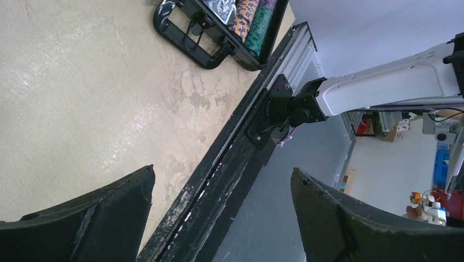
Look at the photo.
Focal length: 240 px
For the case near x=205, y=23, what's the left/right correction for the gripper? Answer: From here, 0.040 m left.
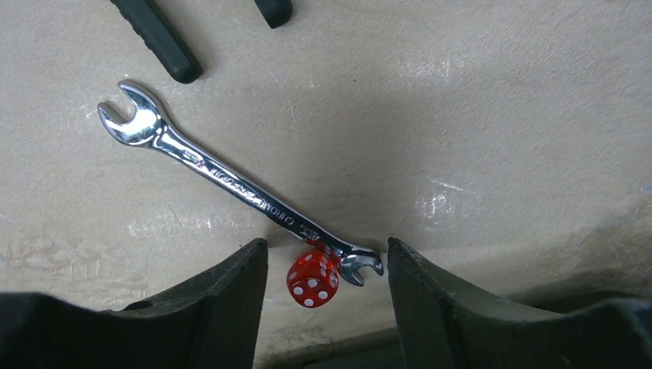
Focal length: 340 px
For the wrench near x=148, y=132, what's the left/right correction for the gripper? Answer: From here, 0.072 m left.
